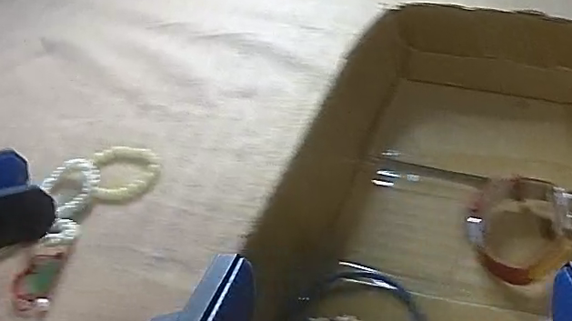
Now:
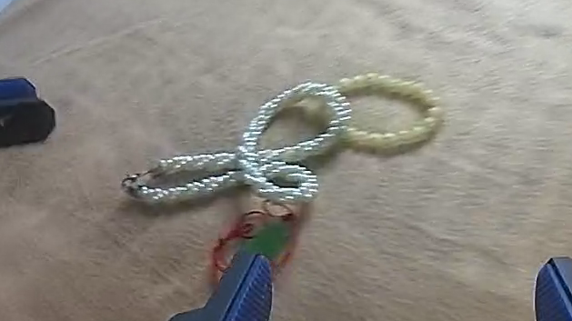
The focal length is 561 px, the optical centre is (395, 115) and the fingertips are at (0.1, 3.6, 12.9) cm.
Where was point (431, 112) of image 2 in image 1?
[152, 168]
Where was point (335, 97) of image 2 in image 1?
[89, 167]
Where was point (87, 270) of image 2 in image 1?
out of view
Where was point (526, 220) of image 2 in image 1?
[209, 236]
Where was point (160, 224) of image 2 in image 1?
out of view
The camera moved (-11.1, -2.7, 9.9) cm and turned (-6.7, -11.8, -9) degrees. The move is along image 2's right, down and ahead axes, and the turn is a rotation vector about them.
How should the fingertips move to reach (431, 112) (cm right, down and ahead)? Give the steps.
Match in image 1: (152, 168)
Lens distortion: too large to triangulate
Estimated depth ≈ 29.3 cm
Right of the camera = (x − centre x) × depth ÷ focal length = (431 − 395) × 29.3 ÷ 561 = 1.9 cm
Down from the camera = (y − centre y) × depth ÷ focal length = (112 − 115) × 29.3 ÷ 561 = -0.2 cm
Offset = (right, down, depth) − fingertips = (1.9, -0.2, 29.3) − (0.1, 3.6, 12.9) = (1.8, -3.8, 16.4) cm
Between the fingers? no
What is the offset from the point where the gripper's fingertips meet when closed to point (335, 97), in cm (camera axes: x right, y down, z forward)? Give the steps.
Match in image 1: (89, 167)
Lens distortion: too large to triangulate
Estimated depth ≈ 30.0 cm
Right of the camera = (x − centre x) × depth ÷ focal length = (335 − 395) × 30.0 ÷ 561 = -3.2 cm
Down from the camera = (y − centre y) × depth ÷ focal length = (97 − 115) × 30.0 ÷ 561 = -1.0 cm
Offset = (right, down, depth) − fingertips = (-3.2, -1.0, 30.0) − (0.1, 3.6, 12.9) = (-3.3, -4.6, 17.1) cm
Between the fingers? no
